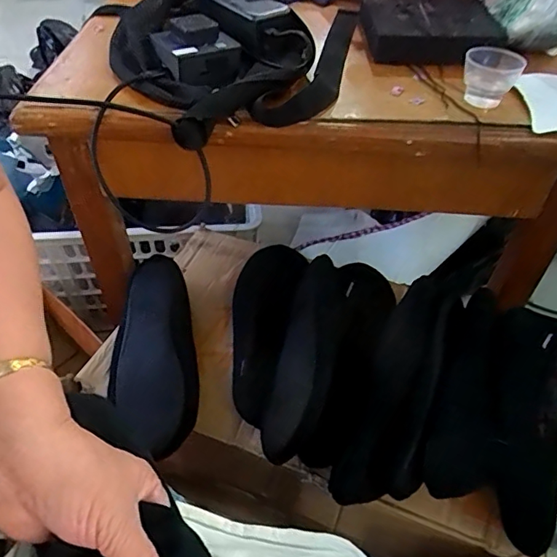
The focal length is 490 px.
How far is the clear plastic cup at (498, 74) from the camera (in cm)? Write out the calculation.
Endpoints: (463, 65), (526, 65)
Real size ≈ 6.4 cm
Size in pixels = 526 − 463 = 63 px
Distance = focal length × real size ÷ size in pixels = 490 × 6.4 ÷ 63 = 49.8 cm
